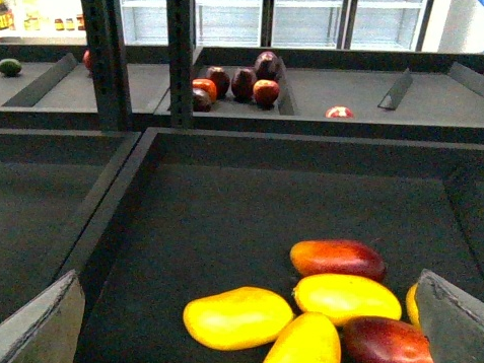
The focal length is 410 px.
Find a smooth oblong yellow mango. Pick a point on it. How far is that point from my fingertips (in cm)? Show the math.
Where the fingertips would meet: pixel (239, 281), depth ~ 10.0 cm
Smooth oblong yellow mango: pixel (242, 317), depth ~ 45.1 cm
Forward = object depth - fingertip depth = 45.1 - 10.0 = 35.1 cm
Right of the fingertips ~ 3.1 cm
Down from the fingertips ~ 12.0 cm
Distance = sqrt(forward**2 + right**2 + down**2) = sqrt(35.1**2 + 3.1**2 + 12.0**2) = 37.2 cm
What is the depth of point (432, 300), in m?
0.093
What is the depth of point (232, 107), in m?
1.177
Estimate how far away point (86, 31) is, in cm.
79.9
